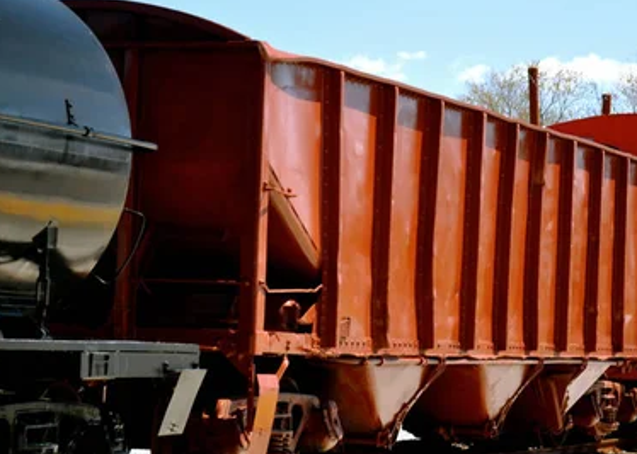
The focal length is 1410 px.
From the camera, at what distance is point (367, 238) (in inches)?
447

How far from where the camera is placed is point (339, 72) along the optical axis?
1088 centimetres

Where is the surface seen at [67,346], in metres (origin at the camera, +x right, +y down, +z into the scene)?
(-1.46, 0.69, 8.22)

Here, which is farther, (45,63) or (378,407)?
(378,407)

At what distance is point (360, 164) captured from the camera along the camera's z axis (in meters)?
11.2

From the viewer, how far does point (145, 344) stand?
8.95m

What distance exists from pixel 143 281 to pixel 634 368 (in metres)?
8.26

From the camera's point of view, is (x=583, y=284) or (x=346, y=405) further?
(x=583, y=284)

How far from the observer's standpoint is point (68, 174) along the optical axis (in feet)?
27.2

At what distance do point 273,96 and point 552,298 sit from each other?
5217mm

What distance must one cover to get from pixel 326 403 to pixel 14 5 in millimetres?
4464

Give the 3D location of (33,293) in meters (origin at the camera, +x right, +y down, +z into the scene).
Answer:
(-1.69, 0.39, 8.39)

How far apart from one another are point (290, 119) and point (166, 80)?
97cm

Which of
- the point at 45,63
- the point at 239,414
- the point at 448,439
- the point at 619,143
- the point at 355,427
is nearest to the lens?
the point at 45,63

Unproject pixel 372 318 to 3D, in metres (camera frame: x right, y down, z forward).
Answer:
(0.44, 0.75, 11.50)

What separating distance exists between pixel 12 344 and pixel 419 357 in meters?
4.93

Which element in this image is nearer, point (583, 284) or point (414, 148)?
point (414, 148)

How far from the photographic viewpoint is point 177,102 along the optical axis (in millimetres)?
10427

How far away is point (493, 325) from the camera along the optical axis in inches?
523

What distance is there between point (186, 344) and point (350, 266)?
201 cm

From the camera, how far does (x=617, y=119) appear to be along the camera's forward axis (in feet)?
63.6

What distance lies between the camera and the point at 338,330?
11.0m

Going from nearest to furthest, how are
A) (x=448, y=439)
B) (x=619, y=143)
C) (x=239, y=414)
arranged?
1. (x=239, y=414)
2. (x=448, y=439)
3. (x=619, y=143)
